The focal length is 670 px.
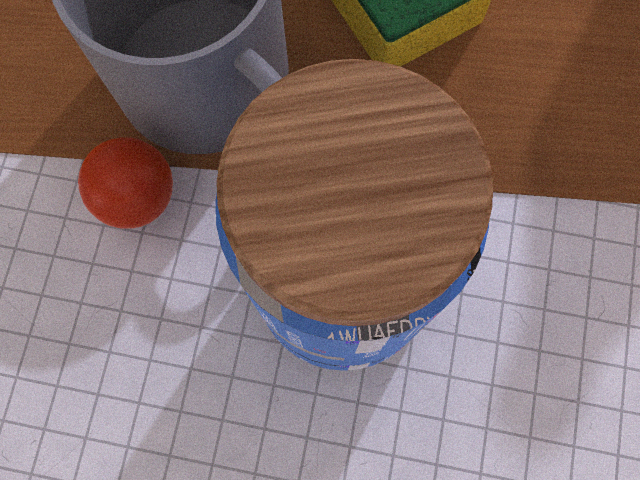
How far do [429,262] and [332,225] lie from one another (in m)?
0.027

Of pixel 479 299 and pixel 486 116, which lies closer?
pixel 479 299

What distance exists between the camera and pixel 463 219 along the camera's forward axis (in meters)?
0.177

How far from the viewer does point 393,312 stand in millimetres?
173

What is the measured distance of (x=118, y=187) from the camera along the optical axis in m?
0.294

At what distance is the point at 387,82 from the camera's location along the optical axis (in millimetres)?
188

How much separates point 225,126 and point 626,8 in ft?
0.741

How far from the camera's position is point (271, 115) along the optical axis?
0.186 m

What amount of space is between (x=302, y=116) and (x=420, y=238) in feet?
0.155

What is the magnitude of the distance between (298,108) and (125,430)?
193mm

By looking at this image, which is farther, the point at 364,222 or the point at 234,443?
the point at 234,443

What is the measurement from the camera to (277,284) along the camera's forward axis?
0.569ft

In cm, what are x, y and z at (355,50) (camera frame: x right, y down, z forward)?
(1.9, -10.1, 35.5)

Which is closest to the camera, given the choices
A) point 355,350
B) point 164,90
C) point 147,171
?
point 355,350

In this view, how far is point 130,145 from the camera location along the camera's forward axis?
0.302 meters

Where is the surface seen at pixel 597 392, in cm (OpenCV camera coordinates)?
(12.9, 7.1, 31.0)

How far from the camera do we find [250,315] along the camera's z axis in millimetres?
321
